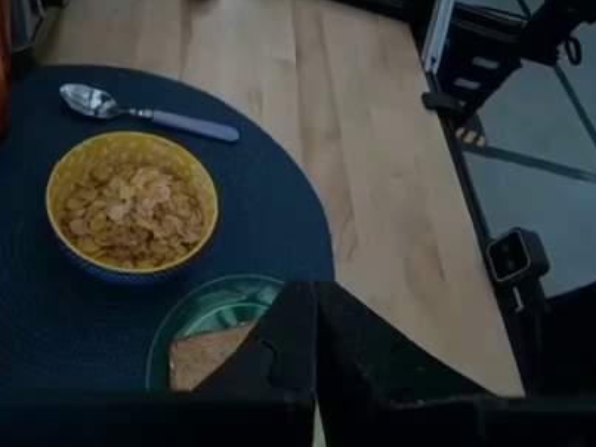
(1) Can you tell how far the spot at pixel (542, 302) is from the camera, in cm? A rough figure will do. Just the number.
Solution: 47
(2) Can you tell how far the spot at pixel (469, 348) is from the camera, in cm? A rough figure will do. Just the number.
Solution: 45
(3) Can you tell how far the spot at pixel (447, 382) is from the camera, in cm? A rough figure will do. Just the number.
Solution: 6
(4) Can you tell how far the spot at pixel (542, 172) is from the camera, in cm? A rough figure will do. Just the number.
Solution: 226
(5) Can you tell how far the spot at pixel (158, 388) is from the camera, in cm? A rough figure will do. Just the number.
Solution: 33
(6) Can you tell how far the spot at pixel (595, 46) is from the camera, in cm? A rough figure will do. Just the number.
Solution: 331
